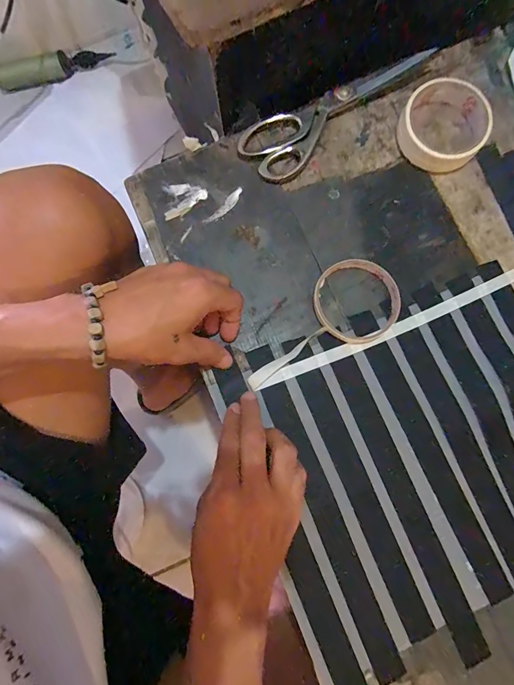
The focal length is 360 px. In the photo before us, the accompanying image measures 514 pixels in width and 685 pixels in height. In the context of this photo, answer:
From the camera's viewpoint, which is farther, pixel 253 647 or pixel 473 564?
pixel 473 564

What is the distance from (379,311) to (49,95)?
0.951m

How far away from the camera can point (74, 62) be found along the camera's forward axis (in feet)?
2.741

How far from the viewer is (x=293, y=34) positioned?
430mm

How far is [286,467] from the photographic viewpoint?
0.283m

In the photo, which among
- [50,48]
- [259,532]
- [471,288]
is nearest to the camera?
[259,532]

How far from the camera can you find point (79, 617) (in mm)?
264

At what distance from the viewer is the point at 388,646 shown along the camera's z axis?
1.002ft

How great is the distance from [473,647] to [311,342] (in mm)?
295

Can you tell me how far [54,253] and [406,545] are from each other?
1.319 feet

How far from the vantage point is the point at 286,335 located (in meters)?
0.355

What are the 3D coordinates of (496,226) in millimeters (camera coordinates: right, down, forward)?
(253, -123, 379)

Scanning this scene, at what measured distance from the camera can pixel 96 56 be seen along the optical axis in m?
0.845

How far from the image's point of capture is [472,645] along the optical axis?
30.6 cm

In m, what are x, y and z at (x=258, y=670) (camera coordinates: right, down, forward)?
(0.001, 0.225, 0.246)

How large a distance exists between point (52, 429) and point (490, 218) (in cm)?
50.3

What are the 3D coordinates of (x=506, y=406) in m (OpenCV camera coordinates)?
(0.240, 0.062, 0.345)

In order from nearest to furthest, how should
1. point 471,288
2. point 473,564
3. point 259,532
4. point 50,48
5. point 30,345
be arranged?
point 30,345 < point 259,532 < point 473,564 < point 471,288 < point 50,48

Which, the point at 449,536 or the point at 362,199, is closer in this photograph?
the point at 449,536

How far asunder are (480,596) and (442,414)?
0.516 feet

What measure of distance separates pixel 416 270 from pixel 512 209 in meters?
0.126

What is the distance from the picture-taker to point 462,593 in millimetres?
315

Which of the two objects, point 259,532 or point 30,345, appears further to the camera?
point 259,532
